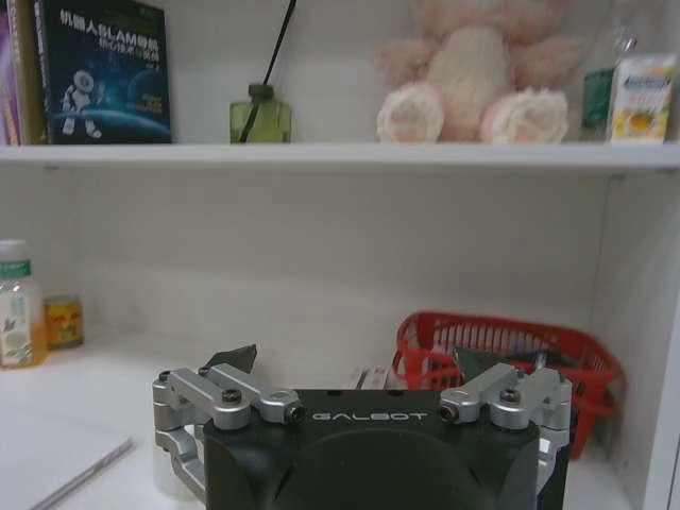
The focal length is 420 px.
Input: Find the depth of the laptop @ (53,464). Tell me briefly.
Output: In this image, the depth of the laptop @ (53,464) is roughly 16.7 inches.
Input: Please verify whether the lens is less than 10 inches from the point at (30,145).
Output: no
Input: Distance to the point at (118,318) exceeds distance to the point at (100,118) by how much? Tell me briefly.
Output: The difference in camera distance, the point at (118,318) minus the point at (100,118), is 8.6 inches.
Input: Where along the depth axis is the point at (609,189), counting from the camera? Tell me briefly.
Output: The range from the camera to the point at (609,189) is 21.9 inches.
